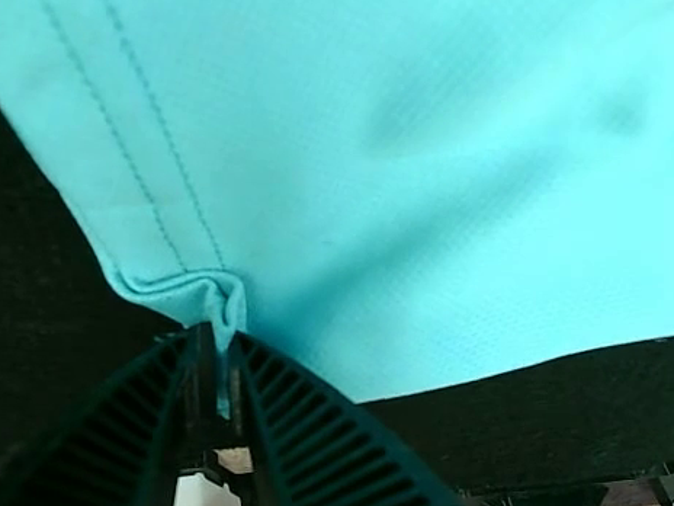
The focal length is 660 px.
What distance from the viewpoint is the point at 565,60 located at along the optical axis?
0.369 ft

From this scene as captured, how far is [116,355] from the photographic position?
0.502 feet

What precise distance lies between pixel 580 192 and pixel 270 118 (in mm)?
63

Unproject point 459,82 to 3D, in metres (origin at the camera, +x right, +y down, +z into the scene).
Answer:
(0.020, -0.028, 0.110)

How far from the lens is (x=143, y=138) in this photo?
4.23 inches

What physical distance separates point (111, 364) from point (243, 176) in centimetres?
6.8

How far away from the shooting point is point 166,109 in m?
0.10

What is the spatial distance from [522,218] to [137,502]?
87mm

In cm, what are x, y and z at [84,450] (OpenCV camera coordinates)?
(-3.5, 2.8, 9.0)

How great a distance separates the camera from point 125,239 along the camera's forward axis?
120 millimetres

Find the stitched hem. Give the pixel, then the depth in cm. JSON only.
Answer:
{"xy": [217, 297], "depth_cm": 12.8}

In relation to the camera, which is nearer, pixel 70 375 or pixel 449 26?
pixel 449 26

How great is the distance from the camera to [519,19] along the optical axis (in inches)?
4.11

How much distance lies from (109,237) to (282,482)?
0.185 feet

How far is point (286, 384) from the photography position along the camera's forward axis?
111 mm

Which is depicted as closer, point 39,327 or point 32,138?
point 32,138

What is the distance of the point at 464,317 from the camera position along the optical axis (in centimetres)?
14.3
